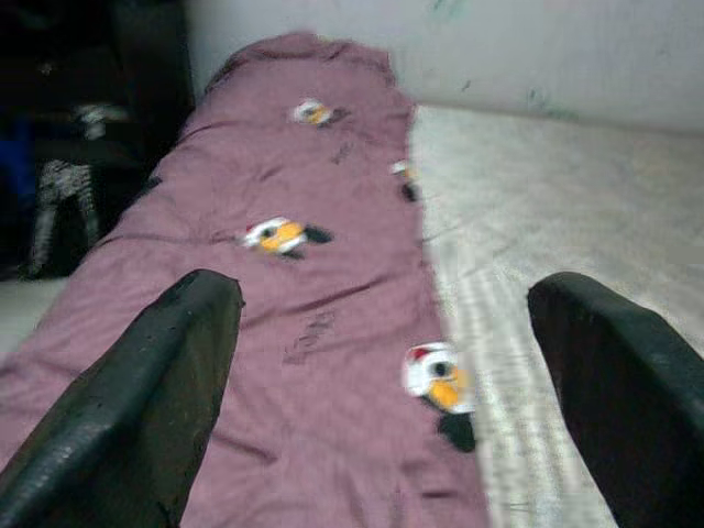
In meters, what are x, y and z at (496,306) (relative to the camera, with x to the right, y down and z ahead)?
(0.205, 0.067, 0.643)

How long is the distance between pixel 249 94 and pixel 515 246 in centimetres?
68.9

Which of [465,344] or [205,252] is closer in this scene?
[465,344]

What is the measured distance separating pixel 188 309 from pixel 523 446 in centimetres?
48.5

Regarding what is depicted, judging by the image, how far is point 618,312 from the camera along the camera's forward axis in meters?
0.075

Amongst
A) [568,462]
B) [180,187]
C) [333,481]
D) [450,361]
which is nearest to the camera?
[333,481]

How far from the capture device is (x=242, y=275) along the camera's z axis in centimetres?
60.5

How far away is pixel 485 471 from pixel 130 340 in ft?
1.502

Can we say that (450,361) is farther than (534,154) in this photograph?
No

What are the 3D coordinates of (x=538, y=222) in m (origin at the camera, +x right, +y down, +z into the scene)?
(0.344, -0.068, 0.835)

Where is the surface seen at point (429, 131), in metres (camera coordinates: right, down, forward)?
(0.194, -0.325, 1.140)

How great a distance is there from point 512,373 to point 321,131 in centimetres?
66.9

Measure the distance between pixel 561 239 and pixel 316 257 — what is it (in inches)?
17.71

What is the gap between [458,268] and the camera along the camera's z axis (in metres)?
0.703

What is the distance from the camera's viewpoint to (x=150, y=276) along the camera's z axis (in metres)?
0.595

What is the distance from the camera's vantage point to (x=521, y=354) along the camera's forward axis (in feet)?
1.879

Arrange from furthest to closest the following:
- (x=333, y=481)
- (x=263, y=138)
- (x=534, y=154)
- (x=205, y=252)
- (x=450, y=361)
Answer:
1. (x=534, y=154)
2. (x=263, y=138)
3. (x=205, y=252)
4. (x=450, y=361)
5. (x=333, y=481)

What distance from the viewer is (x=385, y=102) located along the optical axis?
1.102 m

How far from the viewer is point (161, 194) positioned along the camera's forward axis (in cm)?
76.0

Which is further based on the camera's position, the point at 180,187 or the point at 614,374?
the point at 180,187

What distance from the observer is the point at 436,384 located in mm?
499

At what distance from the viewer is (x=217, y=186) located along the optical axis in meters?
0.793

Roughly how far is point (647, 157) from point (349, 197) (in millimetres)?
854
